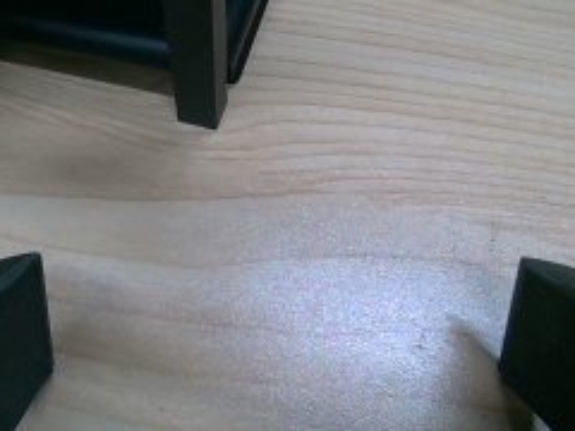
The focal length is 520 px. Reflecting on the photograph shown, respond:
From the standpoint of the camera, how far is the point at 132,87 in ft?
0.48

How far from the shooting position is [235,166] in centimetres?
14.0

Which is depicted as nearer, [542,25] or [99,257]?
[99,257]

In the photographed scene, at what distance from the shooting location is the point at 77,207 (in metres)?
0.13

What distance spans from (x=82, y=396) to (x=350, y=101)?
0.340 ft

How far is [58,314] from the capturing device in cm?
12.0

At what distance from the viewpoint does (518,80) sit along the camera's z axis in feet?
0.51

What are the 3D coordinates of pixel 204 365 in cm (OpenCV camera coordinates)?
(-1.9, 3.5, 11.9)

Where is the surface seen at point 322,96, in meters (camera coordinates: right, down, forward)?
(0.009, -0.033, 0.149)

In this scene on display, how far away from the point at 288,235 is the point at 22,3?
9.4cm

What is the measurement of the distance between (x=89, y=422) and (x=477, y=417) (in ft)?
0.29

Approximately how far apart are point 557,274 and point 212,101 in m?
0.09

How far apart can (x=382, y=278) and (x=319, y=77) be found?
0.06 metres

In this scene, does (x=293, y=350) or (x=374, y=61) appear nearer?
(x=293, y=350)

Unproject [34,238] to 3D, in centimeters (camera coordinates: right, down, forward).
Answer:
(-6.5, 0.6, 12.7)

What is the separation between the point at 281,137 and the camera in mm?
144

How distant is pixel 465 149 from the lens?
146mm

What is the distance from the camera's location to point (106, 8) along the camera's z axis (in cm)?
13.5

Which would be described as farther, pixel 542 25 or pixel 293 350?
pixel 542 25

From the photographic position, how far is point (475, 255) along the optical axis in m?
0.14

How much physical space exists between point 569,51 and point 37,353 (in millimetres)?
161
